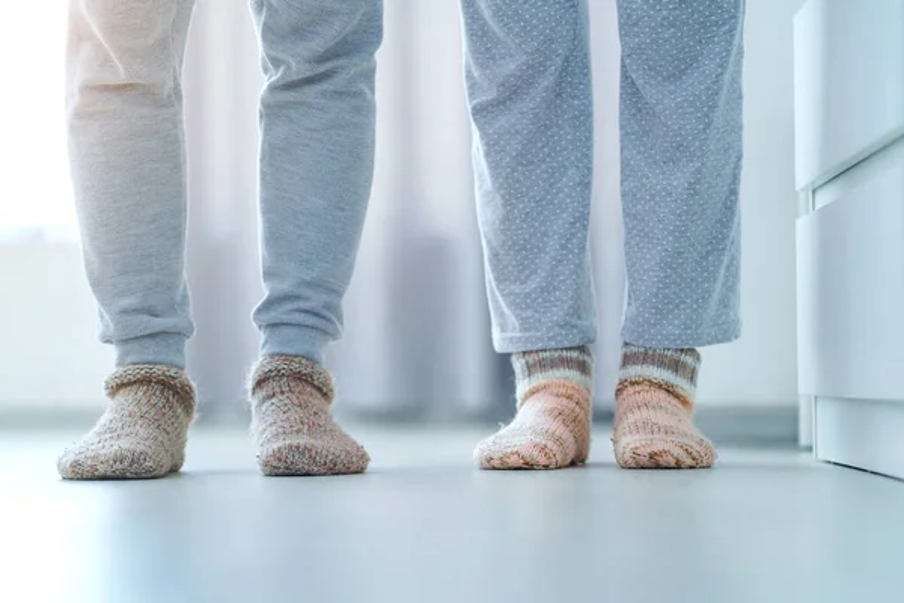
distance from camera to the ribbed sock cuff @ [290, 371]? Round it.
approx. 2.4 meters
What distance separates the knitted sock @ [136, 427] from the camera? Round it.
approx. 2.3 meters
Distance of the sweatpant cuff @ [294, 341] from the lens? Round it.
approx. 2.4 meters
